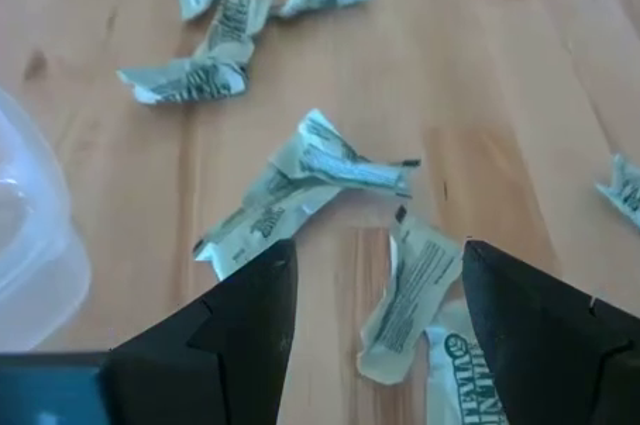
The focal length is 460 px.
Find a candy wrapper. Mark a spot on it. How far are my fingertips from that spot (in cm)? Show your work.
Where the fingertips would meet: at (383, 260), depth ≈ 11.0 cm
Candy wrapper: at (426, 255), depth ≈ 17.2 cm
Forward = object depth − fingertip depth = 17.2 − 11.0 = 6.2 cm
Right of the fingertips ≈ 2.2 cm
Down from the fingertips ≈ 0.9 cm
Distance = √(forward² + right² + down²) = √(6.2² + 2.2² + 0.9²) = 6.6 cm
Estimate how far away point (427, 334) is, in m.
0.157
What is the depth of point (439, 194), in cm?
18.7
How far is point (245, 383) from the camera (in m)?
0.067
